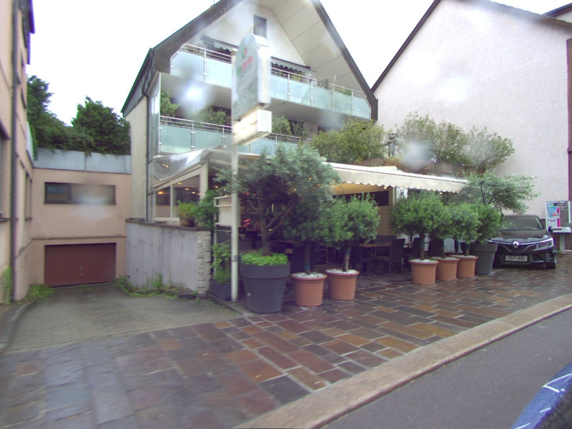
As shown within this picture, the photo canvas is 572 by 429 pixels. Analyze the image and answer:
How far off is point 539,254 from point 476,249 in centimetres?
209

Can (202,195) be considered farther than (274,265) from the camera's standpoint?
No

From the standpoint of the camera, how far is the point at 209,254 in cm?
661

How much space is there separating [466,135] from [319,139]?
5.16m

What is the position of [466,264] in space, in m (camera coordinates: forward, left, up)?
(8.07, -4.00, -1.05)

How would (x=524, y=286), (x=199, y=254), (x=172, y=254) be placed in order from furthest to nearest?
(x=524, y=286) → (x=172, y=254) → (x=199, y=254)

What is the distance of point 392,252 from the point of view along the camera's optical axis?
799 centimetres

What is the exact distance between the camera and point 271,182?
543 cm

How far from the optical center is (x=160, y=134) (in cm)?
1255

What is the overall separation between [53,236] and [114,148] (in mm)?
5586

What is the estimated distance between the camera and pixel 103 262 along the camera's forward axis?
63.3 feet

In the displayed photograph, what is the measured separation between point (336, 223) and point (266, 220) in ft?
3.58

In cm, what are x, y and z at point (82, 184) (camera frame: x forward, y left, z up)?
(1867, 1101, 155)

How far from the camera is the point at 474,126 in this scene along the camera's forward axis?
15.1 m

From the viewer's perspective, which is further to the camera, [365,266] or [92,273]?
[92,273]

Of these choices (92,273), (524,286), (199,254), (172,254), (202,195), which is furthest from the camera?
(92,273)

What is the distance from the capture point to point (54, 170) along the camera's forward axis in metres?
17.8

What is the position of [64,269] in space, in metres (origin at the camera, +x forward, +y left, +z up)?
(18.27, 11.70, -2.81)

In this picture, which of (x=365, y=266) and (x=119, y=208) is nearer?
(x=365, y=266)

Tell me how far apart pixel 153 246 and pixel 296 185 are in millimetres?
7575

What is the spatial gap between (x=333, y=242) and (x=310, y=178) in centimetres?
118

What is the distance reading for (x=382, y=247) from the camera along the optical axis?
9757 mm

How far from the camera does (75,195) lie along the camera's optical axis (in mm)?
22821
